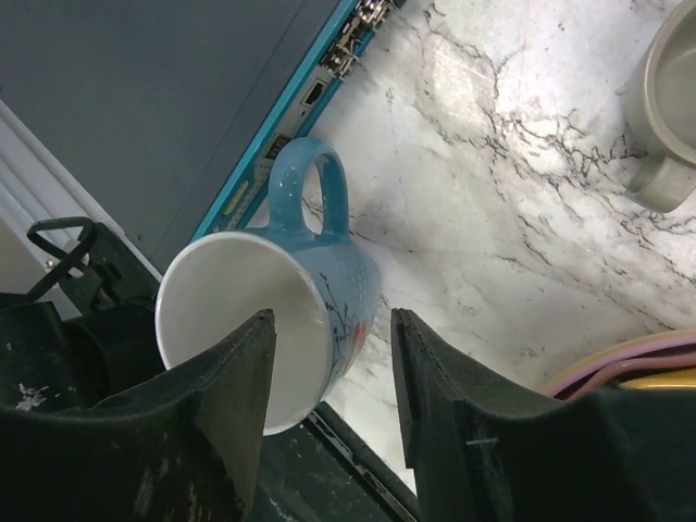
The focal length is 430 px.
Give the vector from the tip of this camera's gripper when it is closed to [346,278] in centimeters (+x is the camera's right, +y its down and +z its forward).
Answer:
(0.4, -1.3, 2.9)

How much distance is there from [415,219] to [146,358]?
7.70 inches

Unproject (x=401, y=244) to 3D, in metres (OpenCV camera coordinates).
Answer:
(0.029, -0.011, 0.243)

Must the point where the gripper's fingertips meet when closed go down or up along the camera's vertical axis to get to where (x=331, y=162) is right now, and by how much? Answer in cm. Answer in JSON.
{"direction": "up", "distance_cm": 6.4}

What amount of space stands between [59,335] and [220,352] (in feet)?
0.555

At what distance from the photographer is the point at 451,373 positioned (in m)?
0.088

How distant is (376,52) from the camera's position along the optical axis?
9.14 inches

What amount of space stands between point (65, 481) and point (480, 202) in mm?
210

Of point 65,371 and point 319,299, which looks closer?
point 319,299

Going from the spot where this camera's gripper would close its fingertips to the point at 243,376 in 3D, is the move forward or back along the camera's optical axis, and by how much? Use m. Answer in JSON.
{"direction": "back", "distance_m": 0.043}

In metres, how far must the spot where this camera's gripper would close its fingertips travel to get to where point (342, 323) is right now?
0.010

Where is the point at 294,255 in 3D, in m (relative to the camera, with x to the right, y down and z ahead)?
(-0.021, -0.003, 0.156)

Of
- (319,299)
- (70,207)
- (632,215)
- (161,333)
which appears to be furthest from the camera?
(70,207)

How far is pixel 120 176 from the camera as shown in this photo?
25.7 centimetres

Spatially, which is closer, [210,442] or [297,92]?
[210,442]

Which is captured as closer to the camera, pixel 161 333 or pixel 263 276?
pixel 161 333

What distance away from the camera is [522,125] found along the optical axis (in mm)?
211

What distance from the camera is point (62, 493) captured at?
47 mm

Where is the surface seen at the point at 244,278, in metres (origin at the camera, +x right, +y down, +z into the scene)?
(-0.052, 0.007, 0.207)

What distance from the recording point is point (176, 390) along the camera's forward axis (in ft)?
0.265

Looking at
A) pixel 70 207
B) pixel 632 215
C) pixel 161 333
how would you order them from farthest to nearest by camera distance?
pixel 70 207
pixel 632 215
pixel 161 333

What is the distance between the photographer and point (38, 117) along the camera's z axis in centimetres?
27.5

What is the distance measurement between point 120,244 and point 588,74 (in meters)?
0.318

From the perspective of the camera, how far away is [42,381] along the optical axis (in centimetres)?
20.2

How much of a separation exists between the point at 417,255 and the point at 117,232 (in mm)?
230

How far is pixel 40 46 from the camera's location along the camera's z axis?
10.47 inches

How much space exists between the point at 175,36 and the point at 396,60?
0.120 m
